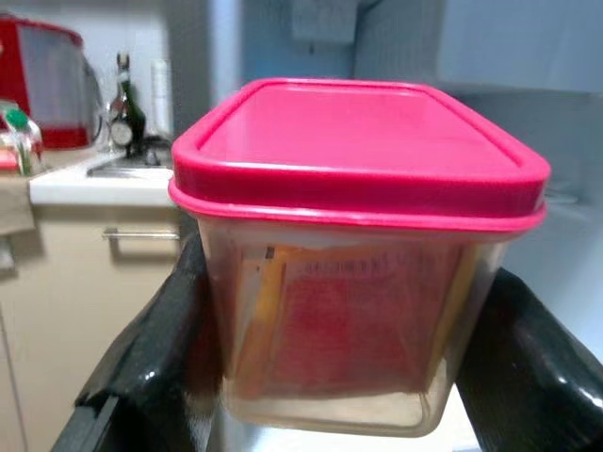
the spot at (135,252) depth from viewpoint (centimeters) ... 63
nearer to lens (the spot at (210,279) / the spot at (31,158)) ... spot at (210,279)
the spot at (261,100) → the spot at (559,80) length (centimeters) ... 32
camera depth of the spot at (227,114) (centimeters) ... 9
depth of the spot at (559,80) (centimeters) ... 31
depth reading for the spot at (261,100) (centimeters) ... 10
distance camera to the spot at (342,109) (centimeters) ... 9
